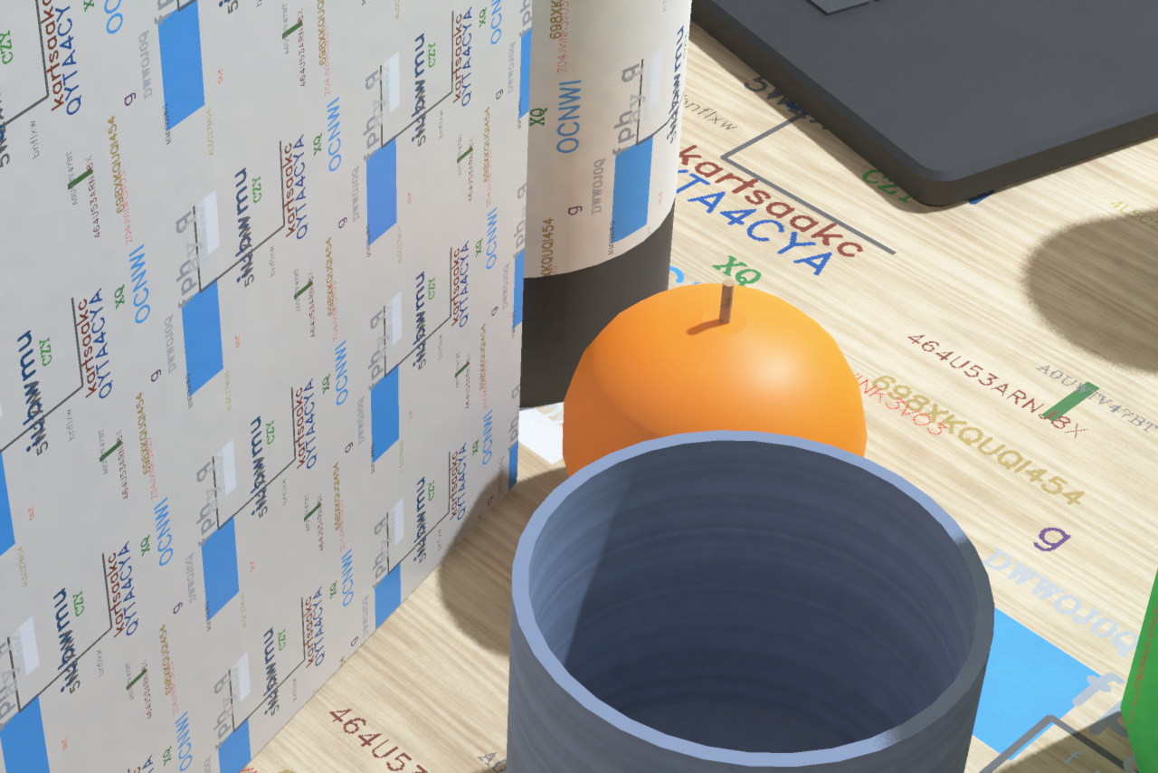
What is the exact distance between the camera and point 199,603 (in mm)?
439

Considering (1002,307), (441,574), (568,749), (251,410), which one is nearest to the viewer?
(568,749)

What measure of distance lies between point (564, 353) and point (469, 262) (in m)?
0.08

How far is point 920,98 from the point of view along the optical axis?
0.68 meters

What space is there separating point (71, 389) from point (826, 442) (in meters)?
0.18

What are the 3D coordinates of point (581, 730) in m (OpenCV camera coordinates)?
(0.000, 0.059, 0.397)

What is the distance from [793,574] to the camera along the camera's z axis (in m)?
0.47

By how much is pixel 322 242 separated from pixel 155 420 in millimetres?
51

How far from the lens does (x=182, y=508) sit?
421mm

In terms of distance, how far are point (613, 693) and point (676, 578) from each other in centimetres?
3.1

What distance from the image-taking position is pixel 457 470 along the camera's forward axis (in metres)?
0.52

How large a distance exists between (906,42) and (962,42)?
0.67 inches

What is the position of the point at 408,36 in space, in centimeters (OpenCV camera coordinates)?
(-3.2, -6.5, 43.3)

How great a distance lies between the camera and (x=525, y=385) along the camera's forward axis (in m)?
0.57

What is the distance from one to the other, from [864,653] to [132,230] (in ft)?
0.59

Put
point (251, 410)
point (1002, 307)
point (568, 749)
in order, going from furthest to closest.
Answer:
1. point (1002, 307)
2. point (251, 410)
3. point (568, 749)

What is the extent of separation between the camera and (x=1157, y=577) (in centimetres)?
47.7

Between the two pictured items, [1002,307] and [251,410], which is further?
[1002,307]

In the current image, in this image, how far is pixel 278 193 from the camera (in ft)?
1.35

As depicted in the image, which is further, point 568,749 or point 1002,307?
point 1002,307

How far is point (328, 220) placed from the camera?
1.414 ft

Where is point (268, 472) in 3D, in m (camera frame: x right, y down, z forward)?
(-0.060, 0.016, 0.445)
